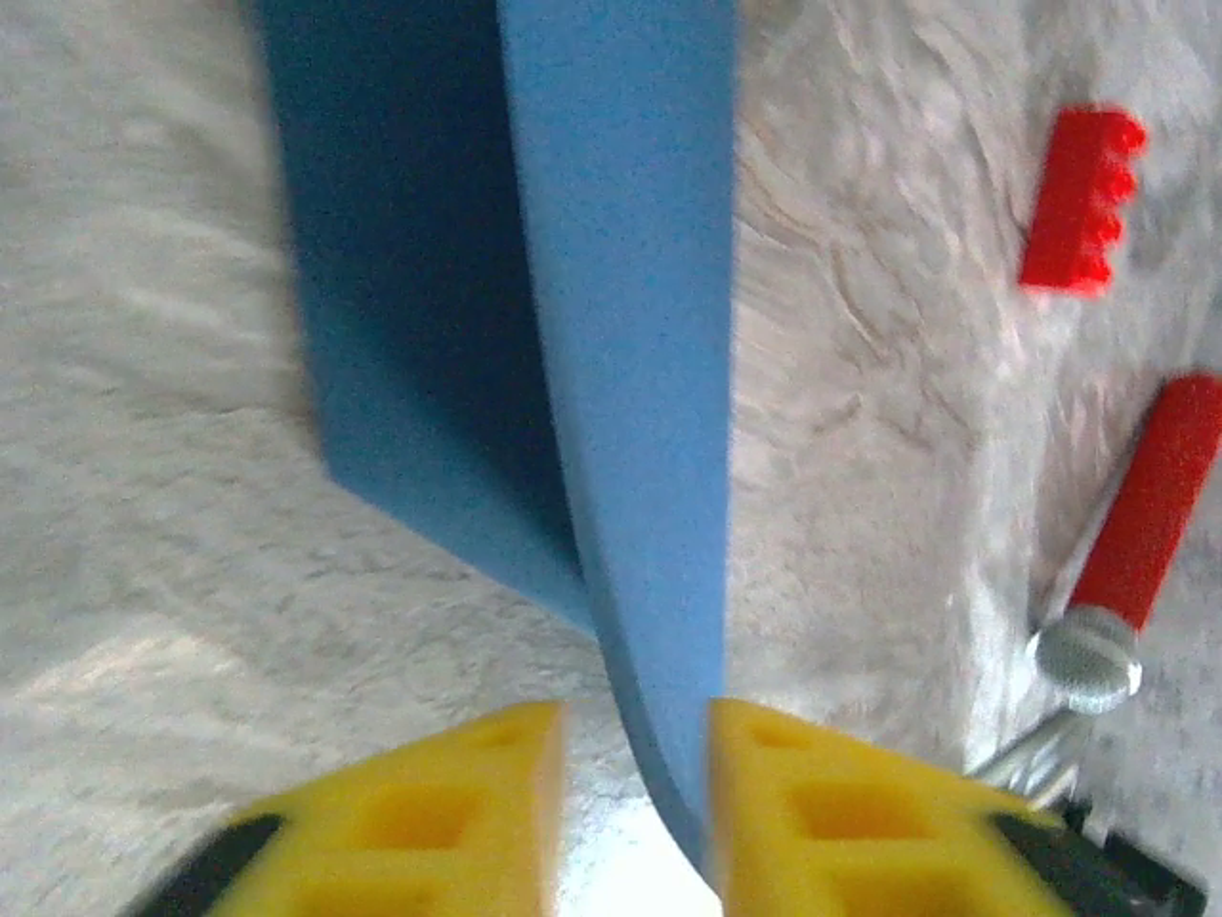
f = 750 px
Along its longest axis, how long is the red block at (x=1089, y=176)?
2.4 inches.

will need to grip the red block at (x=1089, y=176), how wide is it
1.1 inches.

